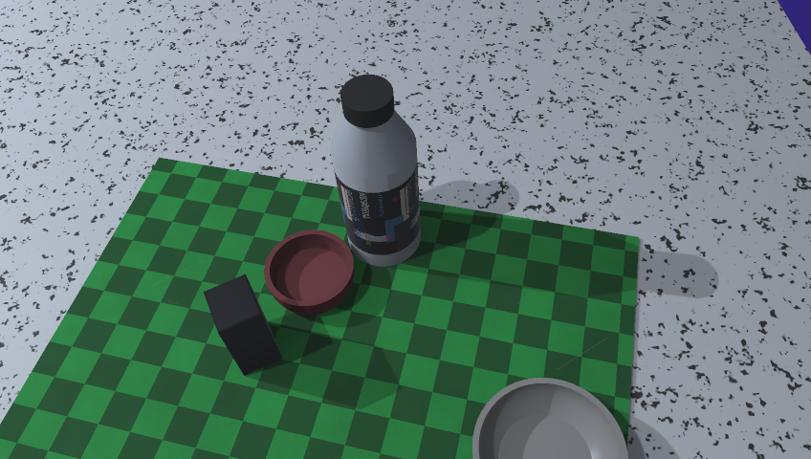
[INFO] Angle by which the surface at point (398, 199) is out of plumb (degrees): 0°
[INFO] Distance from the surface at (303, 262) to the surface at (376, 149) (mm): 125 mm
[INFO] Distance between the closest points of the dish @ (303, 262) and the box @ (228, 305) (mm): 12 mm
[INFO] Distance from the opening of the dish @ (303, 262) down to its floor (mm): 15 mm
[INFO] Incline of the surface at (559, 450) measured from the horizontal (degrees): 0°
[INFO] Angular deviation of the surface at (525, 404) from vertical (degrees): 45°
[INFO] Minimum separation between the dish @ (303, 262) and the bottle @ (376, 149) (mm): 5 mm
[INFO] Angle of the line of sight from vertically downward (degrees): 35°
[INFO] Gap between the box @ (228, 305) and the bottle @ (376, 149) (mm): 78 mm
